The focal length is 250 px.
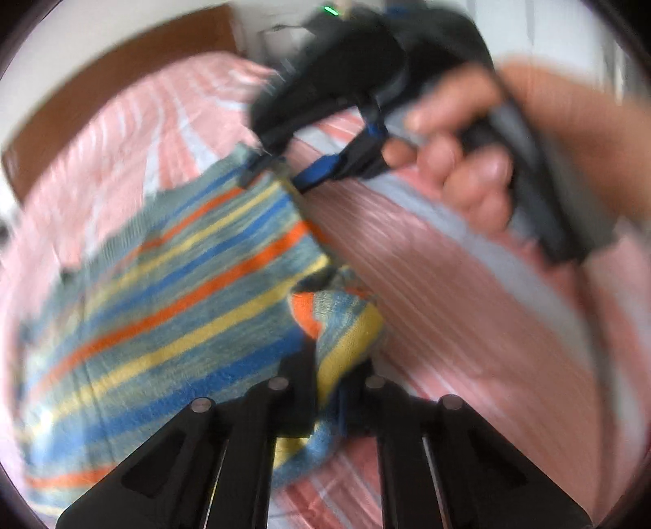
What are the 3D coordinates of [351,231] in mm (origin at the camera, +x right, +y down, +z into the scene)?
(18, -20, 153)

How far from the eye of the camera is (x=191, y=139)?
13.58 inches

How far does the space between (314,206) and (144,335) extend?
0.15 m

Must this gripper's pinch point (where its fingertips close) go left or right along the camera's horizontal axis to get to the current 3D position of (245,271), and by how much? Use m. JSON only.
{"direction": "left", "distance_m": 0.047}

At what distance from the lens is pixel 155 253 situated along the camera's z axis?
6.52 inches

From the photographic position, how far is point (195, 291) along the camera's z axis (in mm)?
141

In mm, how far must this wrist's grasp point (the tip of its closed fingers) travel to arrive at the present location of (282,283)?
33

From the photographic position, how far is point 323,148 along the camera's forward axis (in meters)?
0.23

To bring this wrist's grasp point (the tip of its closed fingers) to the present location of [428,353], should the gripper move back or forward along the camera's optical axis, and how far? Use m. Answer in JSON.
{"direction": "back", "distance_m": 0.031}

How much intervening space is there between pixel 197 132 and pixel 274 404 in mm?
465

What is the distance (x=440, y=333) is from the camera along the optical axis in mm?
105

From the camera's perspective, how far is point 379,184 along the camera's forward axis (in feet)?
0.60

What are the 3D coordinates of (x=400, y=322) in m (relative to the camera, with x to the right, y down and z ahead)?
(0.036, 0.028, 0.111)

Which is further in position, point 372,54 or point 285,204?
point 285,204

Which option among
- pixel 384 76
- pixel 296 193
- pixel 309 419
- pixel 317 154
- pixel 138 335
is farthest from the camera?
pixel 317 154

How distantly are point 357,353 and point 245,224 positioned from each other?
0.12 metres

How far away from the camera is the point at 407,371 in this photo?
0.318 ft

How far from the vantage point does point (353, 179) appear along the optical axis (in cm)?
19.0

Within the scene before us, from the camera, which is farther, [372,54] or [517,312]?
[517,312]

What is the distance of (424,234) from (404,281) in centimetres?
4.1

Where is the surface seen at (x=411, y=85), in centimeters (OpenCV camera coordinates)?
(4.5, -9.2, 9.8)

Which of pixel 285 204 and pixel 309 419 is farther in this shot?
pixel 285 204

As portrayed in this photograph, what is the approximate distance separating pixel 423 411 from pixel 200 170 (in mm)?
299

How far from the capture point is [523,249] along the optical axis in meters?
0.13

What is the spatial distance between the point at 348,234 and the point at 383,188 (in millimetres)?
57

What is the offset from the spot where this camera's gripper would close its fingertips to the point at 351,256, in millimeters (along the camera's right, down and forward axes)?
(16, -39, 10)

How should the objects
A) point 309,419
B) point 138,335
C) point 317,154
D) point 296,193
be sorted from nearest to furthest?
point 309,419, point 138,335, point 296,193, point 317,154
